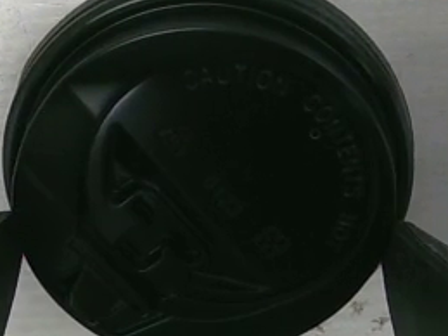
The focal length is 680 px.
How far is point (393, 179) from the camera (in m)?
0.133
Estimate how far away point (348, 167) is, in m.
0.129
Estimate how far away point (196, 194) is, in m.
0.133
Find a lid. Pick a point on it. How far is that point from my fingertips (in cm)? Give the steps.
Where the fingertips would meet: pixel (198, 233), depth ≈ 14.9 cm
Lid: pixel (208, 165), depth ≈ 13.0 cm
Ahead = object depth − fingertip depth = 13.0 − 14.9 = -1.9 cm
Right of the fingertips ≈ 0.3 cm
Down from the fingertips ≈ -1.5 cm
Total distance = √(ahead² + right² + down²) = √((-1.9)² + 0.3² + (-1.5)²) = 2.4 cm
